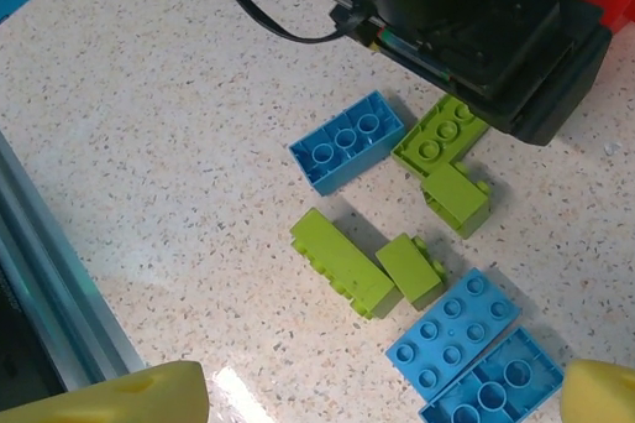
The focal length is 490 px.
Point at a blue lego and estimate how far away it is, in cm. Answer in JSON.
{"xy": [475, 312], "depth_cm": 23.8}
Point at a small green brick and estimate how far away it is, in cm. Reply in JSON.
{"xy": [419, 275], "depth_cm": 23.9}
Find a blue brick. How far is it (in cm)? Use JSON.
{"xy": [362, 135], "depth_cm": 29.1}
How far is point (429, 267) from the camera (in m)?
0.239
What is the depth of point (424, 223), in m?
0.280
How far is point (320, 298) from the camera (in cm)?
27.7
